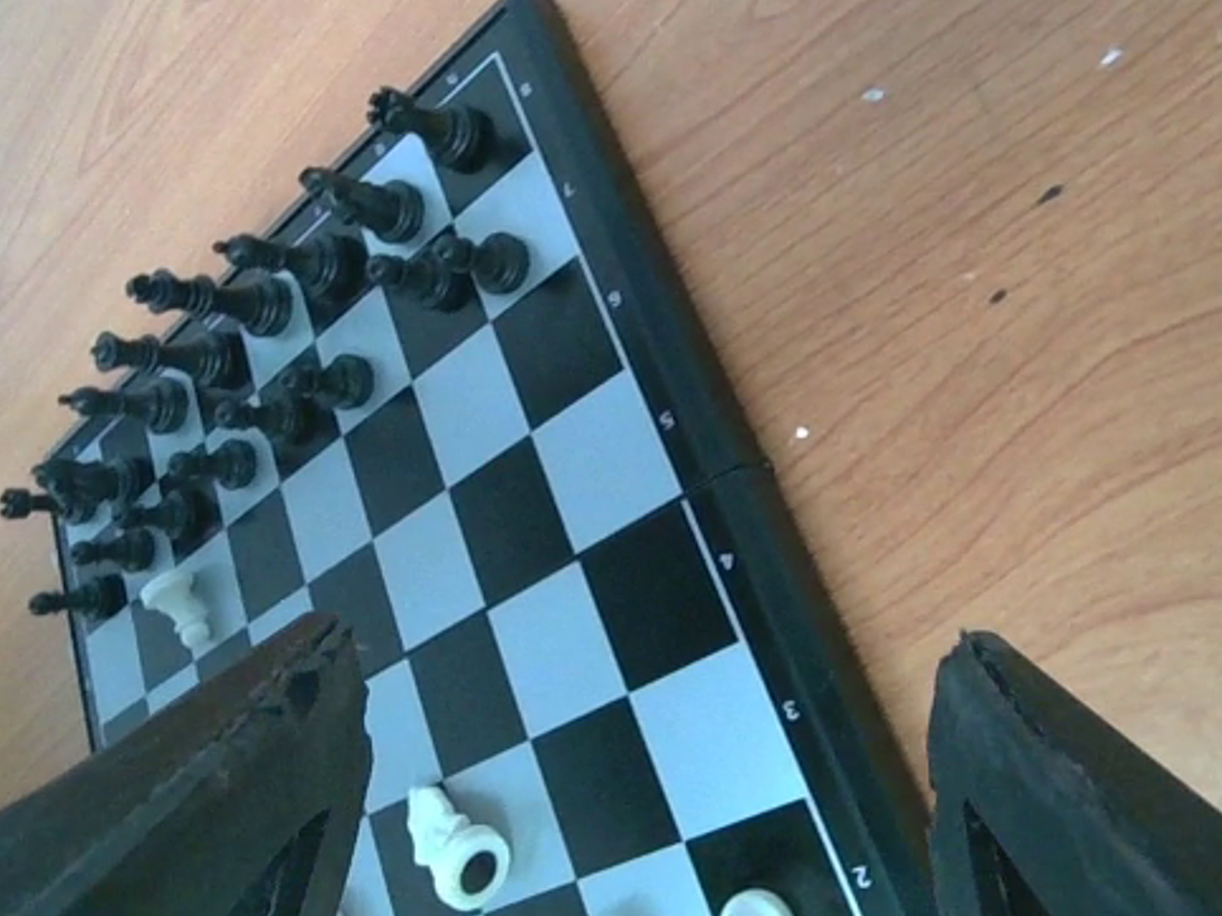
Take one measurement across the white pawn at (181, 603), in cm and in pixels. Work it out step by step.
True size ≈ 2.5 cm
Endpoints: (154, 576), (211, 634)
Size in pixels = √((211 − 154)² + (634 − 576)²) = 81 px
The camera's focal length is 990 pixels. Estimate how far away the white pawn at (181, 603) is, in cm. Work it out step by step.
Distance = focal length × true size ÷ size in pixels = 990 × 2.5 ÷ 81 = 30.6 cm
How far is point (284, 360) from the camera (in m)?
0.301
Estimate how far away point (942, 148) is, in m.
0.206
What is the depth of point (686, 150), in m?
0.243
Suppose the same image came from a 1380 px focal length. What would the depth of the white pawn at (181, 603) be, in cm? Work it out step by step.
Distance = focal length × true size ÷ size in pixels = 1380 × 2.5 ÷ 81 = 42.6 cm
